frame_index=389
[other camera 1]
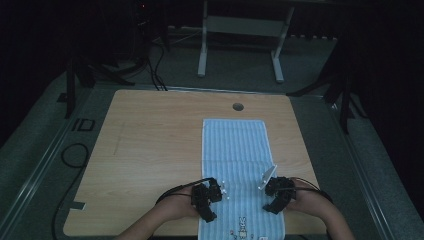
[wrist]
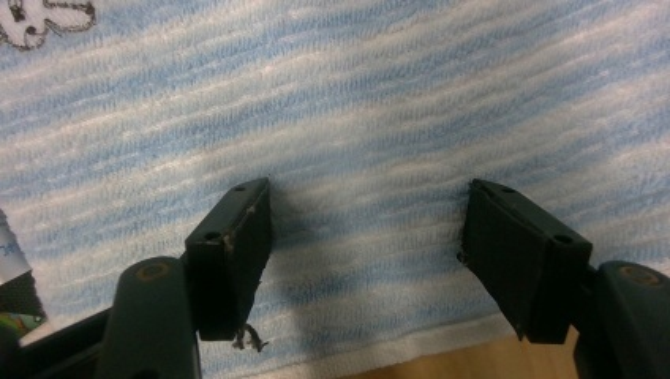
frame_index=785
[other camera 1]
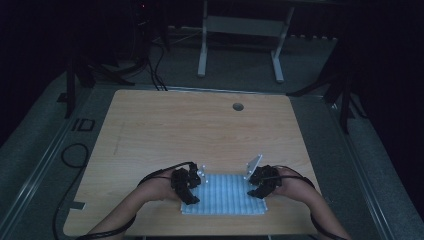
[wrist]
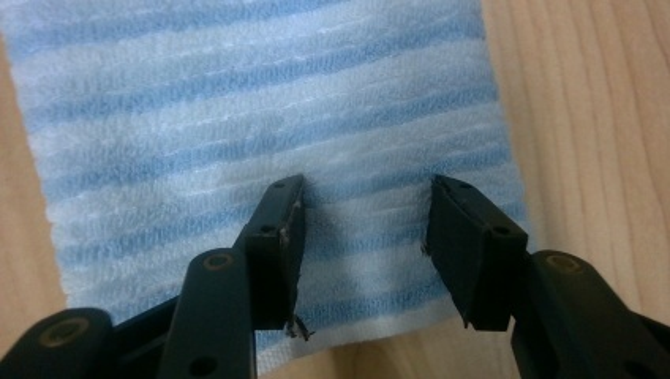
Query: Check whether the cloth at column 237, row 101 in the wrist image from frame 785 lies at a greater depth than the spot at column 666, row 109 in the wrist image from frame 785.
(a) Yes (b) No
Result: b
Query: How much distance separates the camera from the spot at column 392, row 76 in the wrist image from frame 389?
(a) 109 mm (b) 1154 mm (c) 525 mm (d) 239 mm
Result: a
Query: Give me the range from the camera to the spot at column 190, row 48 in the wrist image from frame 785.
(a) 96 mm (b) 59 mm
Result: a
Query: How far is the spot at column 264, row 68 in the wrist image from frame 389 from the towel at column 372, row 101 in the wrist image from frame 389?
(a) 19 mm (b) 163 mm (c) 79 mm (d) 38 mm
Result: d
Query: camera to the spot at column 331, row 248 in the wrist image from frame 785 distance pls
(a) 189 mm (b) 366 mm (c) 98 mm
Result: c
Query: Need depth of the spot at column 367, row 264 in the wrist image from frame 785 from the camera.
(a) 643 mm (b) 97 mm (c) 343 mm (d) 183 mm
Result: b
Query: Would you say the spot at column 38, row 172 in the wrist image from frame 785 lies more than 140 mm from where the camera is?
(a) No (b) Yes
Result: a
